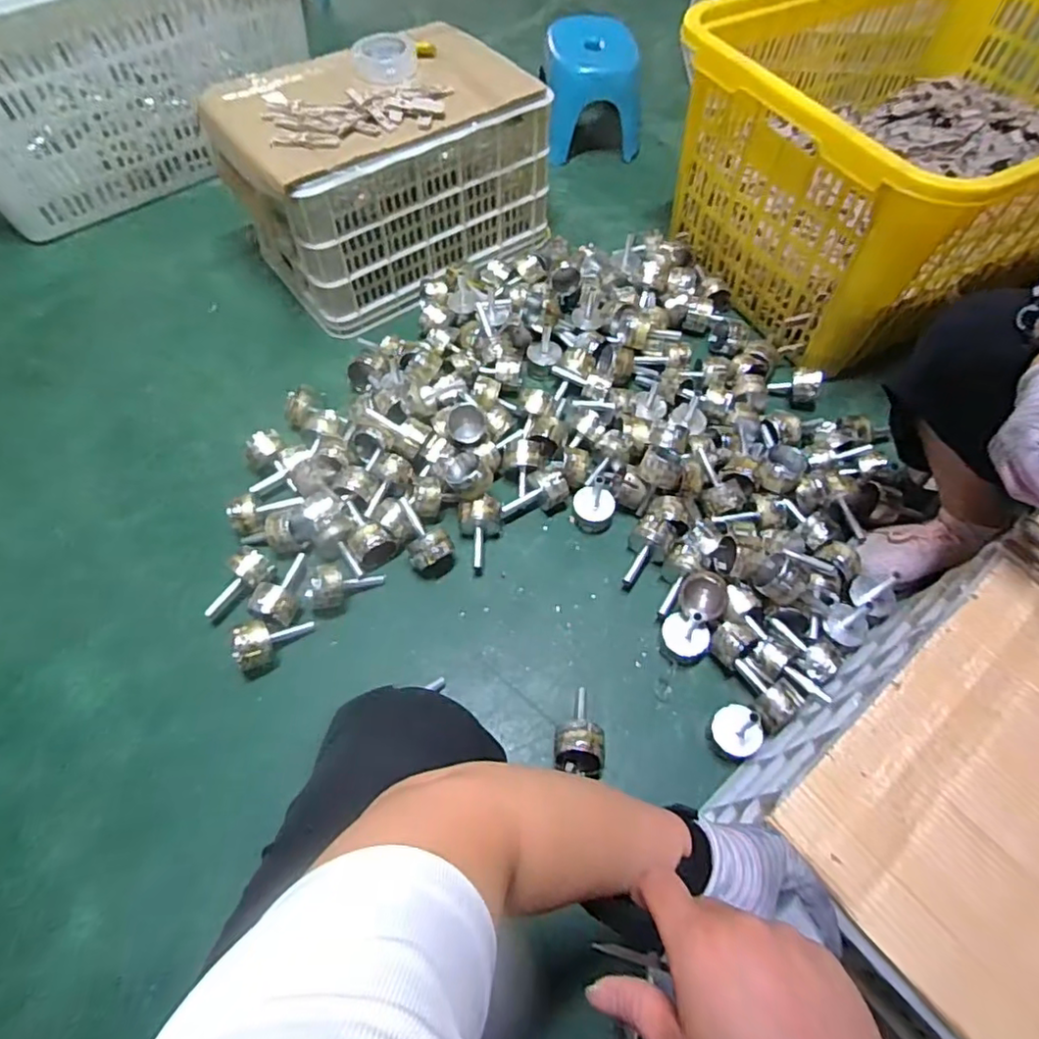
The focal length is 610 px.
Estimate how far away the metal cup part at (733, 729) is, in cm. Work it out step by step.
Edge pixels: (736, 703), (736, 761)
Real size ≈ 7.3 cm
Size in the image = 761 - 703 = 58 px
Depth = focal length * real size / size in the image = 610 * 7.3 / 58 = 76.8 cm
